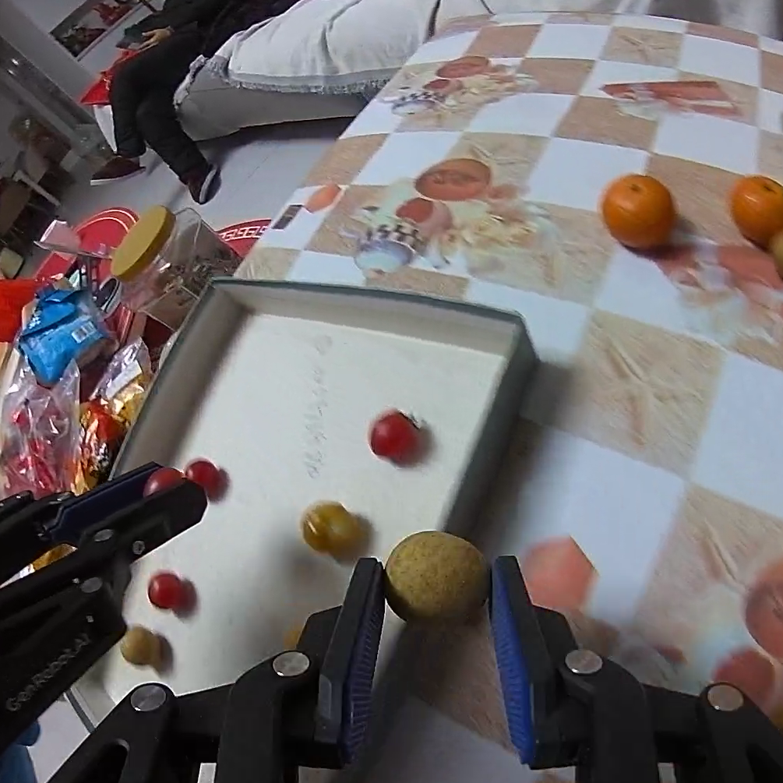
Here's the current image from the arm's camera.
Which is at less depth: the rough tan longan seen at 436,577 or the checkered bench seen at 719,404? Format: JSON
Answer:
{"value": "rough tan longan"}
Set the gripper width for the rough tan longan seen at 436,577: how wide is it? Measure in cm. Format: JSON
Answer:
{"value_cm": 2.6}
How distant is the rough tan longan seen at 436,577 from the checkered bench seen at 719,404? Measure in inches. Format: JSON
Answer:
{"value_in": 5.6}
